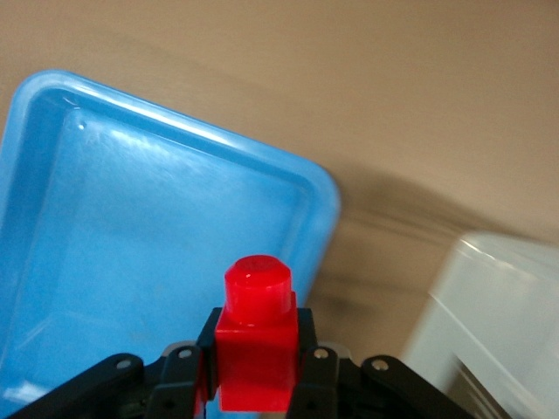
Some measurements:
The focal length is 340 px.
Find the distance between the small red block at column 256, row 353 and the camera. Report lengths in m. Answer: 0.129 m
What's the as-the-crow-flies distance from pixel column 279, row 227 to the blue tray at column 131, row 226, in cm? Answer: 12.8 cm
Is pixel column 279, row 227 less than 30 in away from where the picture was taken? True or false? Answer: true
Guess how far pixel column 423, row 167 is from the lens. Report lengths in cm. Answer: 28.9 cm
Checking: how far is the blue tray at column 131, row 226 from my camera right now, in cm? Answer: 29.1 cm
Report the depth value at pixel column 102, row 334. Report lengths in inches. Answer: 12.1 in
